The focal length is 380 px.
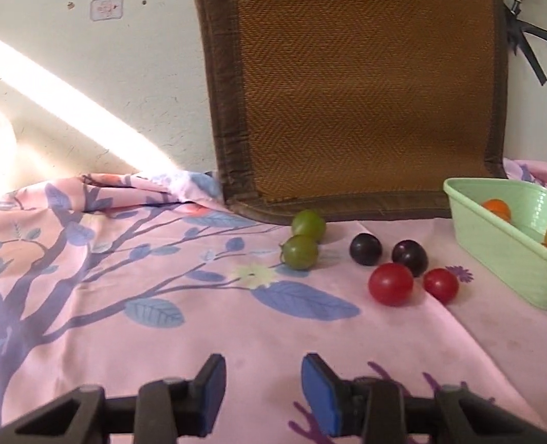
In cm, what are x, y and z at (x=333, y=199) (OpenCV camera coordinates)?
(6.1, -2.3, 39.0)

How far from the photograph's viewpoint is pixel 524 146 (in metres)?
0.510

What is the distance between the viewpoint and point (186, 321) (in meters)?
0.224

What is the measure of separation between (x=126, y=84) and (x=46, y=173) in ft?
0.454

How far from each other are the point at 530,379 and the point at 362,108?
328 mm

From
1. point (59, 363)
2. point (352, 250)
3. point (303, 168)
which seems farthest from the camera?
point (303, 168)

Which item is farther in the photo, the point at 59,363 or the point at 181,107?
the point at 181,107

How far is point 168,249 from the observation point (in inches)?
12.23

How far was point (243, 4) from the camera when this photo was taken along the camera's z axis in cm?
34.4

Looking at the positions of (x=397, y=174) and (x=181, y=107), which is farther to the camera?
(x=397, y=174)

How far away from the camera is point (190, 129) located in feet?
1.335

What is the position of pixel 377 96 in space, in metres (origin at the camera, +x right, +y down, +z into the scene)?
(0.117, -0.145, 0.411)

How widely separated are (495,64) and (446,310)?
37.2 centimetres

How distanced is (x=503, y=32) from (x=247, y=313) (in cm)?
48.6

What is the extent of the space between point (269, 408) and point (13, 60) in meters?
0.415

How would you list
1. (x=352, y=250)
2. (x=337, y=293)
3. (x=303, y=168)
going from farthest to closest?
(x=303, y=168), (x=352, y=250), (x=337, y=293)

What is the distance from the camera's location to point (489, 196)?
367mm

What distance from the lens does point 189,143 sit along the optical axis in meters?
0.414

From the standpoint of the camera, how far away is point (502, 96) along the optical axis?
0.438 meters

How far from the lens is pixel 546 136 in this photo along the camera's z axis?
513 millimetres

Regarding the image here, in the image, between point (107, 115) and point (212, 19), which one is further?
point (107, 115)

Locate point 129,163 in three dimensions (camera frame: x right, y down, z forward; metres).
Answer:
(-0.160, -0.068, 0.407)

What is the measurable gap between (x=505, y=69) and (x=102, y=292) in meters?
0.535
